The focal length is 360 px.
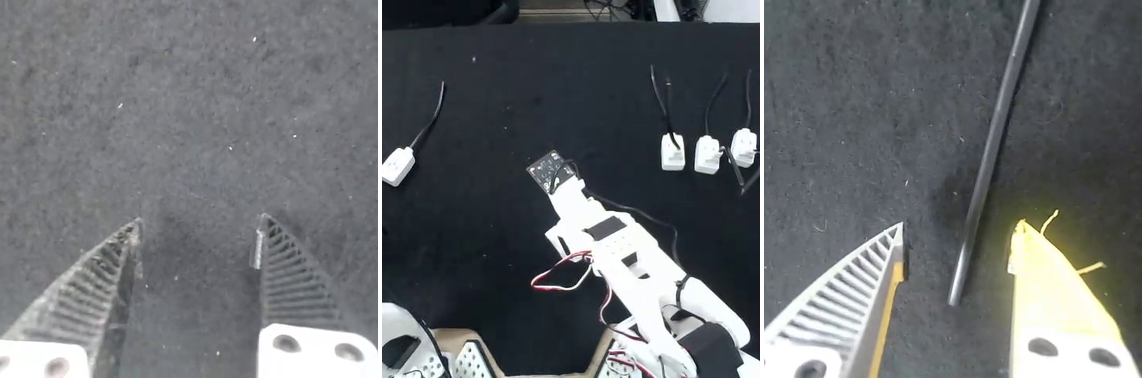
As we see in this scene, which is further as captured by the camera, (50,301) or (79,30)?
(79,30)

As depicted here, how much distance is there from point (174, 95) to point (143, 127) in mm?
16

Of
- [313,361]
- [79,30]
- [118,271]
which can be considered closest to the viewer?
[313,361]

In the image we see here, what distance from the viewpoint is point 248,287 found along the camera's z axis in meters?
0.14

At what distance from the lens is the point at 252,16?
0.421 ft

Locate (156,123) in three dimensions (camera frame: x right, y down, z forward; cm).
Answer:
(-1.2, -2.4, 12.9)

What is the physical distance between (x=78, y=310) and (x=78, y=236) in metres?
0.05

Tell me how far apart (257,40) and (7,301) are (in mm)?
131

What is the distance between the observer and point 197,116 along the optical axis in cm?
13.0

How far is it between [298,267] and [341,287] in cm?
4.6

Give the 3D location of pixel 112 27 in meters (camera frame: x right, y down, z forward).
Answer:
(-0.027, -0.057, 0.126)

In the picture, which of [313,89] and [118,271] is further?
[313,89]

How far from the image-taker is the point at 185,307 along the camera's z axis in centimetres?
13.5

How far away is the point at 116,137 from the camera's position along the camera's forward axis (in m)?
0.13

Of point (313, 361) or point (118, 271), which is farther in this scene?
point (118, 271)

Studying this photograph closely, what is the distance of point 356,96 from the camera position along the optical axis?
133 mm

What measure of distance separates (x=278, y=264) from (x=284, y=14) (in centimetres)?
8.8

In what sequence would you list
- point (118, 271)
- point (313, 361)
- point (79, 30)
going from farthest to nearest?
point (79, 30), point (118, 271), point (313, 361)

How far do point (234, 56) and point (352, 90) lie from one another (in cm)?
4.5

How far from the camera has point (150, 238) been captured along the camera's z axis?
13.2 centimetres

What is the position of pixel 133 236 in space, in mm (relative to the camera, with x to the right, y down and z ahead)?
(-18, 15, 113)

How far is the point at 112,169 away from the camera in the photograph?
5.10 inches

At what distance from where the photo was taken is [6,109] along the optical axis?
12.5 cm
